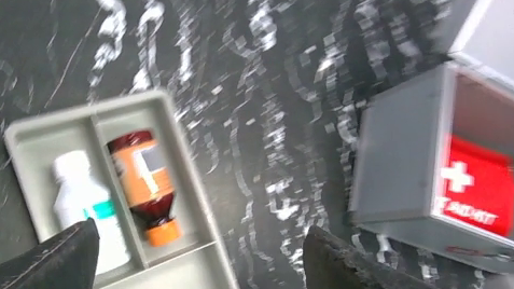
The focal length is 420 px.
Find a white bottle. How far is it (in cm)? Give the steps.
Pixel: (83, 209)
Opposite edges: (60, 223), (111, 202)
Apparent size = √((111 - 60)² + (223 - 202)²) = 55 px
Actual size ≈ 4.3 cm
Depth = focal length · actual size / apparent size = 420 · 4.3 / 55 = 32.8 cm
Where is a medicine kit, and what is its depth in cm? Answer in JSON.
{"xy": [405, 165], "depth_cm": 41.5}
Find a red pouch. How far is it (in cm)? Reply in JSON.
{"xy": [481, 181], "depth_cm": 48.8}
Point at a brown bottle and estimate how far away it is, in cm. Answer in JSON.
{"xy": [144, 181], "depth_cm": 35.4}
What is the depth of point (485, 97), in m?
0.44
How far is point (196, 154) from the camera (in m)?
0.42
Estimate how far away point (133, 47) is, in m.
0.42
